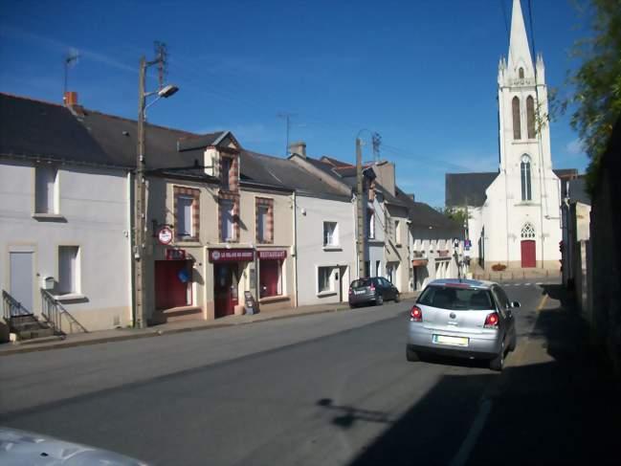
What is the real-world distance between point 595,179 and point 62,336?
588 inches

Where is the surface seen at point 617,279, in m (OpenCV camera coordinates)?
(4.84, 0.74, 9.27)

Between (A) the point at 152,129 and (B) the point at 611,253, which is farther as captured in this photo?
(A) the point at 152,129

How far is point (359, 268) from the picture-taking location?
110 ft

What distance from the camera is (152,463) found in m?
5.56

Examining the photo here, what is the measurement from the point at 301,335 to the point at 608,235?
28.1ft

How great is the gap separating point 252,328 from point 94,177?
7.21 metres

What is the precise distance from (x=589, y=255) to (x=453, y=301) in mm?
7928

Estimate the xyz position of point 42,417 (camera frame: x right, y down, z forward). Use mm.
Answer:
(-3347, 2307, 7346)

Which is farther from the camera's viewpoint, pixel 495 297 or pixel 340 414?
pixel 495 297

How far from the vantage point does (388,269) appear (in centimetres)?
4075

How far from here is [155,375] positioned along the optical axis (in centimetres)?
1031

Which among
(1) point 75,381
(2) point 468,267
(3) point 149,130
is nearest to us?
(1) point 75,381

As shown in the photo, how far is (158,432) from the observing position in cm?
661

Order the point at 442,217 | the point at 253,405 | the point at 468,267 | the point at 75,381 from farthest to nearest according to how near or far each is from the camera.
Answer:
the point at 468,267
the point at 442,217
the point at 75,381
the point at 253,405

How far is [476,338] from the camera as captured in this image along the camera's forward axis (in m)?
10.2

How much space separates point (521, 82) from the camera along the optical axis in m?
65.5

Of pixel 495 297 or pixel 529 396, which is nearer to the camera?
pixel 529 396

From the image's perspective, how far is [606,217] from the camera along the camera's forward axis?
1114 cm

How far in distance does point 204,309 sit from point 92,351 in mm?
8790

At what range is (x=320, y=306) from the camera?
29.4 m

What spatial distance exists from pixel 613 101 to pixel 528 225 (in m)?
57.9

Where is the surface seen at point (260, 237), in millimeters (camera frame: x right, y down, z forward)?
(-2287, 220, 27002)
